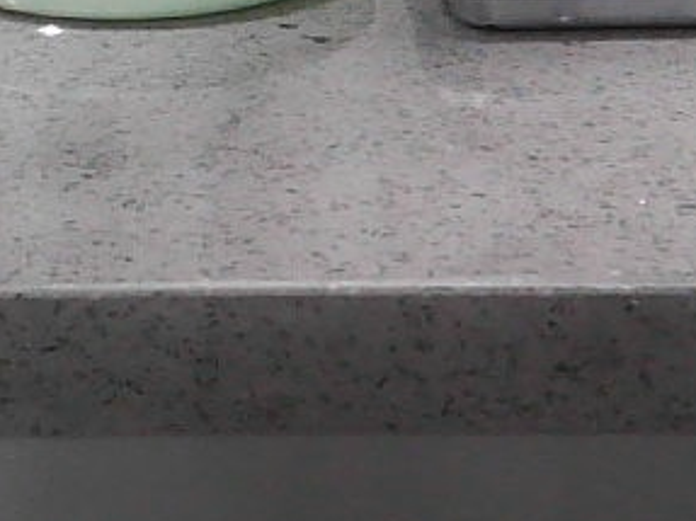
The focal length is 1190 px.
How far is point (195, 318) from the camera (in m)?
0.261
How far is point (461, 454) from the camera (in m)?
0.299
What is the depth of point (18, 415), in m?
0.271
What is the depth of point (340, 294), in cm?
26.0
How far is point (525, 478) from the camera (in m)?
0.302
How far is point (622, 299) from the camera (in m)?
0.260
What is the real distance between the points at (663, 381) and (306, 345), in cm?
8.1
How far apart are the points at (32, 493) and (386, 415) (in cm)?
9.7
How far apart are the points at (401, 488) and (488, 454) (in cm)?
2.4
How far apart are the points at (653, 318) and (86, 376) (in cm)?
12.6
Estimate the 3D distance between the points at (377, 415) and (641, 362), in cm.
6.1
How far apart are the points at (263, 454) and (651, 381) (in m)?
0.097
